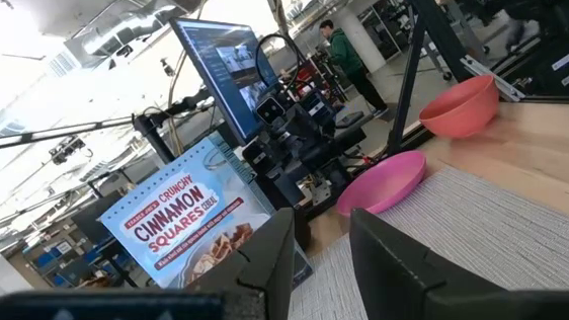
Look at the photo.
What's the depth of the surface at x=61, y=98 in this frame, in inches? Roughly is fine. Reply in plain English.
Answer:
In this image, the depth of the surface at x=61, y=98 is roughly 144 in.
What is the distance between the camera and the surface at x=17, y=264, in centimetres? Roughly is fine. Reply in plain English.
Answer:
From the lens, the surface at x=17, y=264 is about 452 cm away.
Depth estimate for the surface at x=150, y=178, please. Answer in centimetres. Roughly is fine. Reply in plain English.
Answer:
The range from the camera to the surface at x=150, y=178 is 49 cm.
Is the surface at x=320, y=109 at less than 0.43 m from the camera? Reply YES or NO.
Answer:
NO
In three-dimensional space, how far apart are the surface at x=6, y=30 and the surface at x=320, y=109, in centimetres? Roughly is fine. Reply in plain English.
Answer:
As the crow flies, the surface at x=6, y=30 to the surface at x=320, y=109 is 352 cm.
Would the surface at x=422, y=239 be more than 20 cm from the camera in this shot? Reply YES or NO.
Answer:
YES
